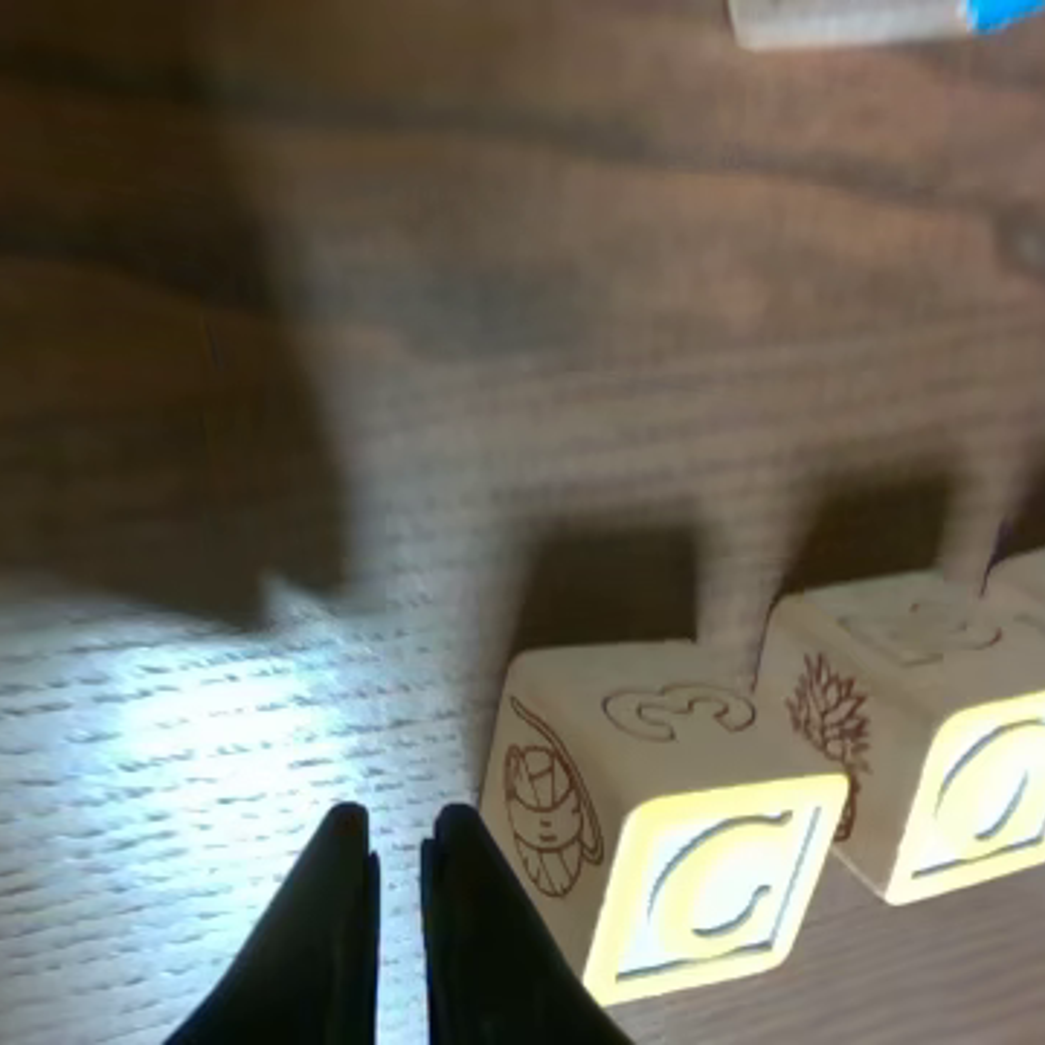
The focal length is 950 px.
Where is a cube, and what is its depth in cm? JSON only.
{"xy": [660, 802], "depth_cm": 9.7}
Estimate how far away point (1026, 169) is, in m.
0.118
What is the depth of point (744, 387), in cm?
11.7
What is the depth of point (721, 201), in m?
0.107
